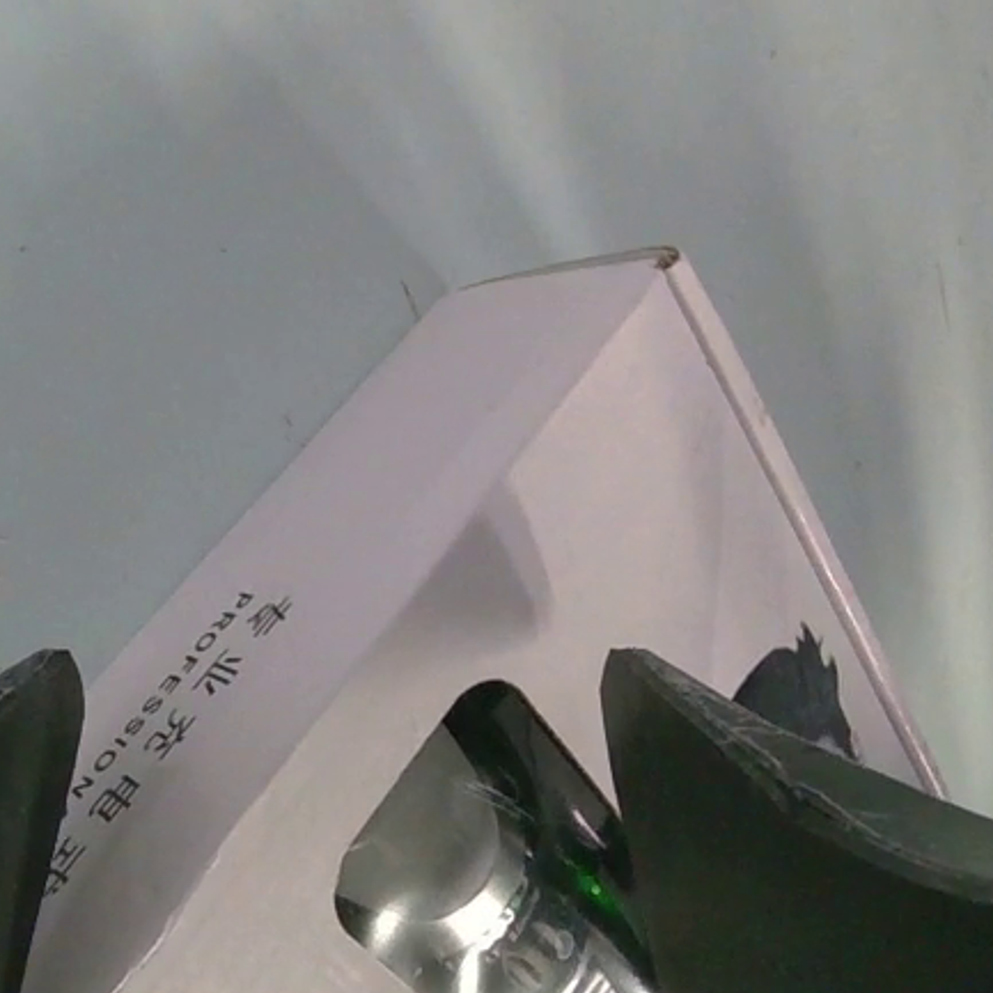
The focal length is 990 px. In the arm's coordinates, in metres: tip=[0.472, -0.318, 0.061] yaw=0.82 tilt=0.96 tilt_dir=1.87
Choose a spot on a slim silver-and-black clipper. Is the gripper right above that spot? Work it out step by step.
Slim silver-and-black clipper: at (498, 902)
Spot straight below the gripper: (344, 673)
Offset right in the image ~ 0.017 m
Offset up in the image ~ -0.034 m
Image right, in the arm's axes = (cos(yaw), sin(yaw)) = (cos(0.82), sin(0.82)) = (0.682, 0.731)
Image up, in the arm's axes = (-sin(yaw), cos(yaw)) = (-0.731, 0.682)
Move = offset right * image right + offset up * image up = 0.017 * (0.682, 0.731) + (-0.034) * (-0.731, 0.682) = (0.036, -0.011) m
Goal = tip + move = (0.472, -0.318) + (0.036, -0.011) = (0.508, -0.329) m
Distance to move = sqrt(0.036**2 + (-0.011)**2) = 0.038 m
Lined up (within 0.02 m)? 0.038 >= 0.02, so no
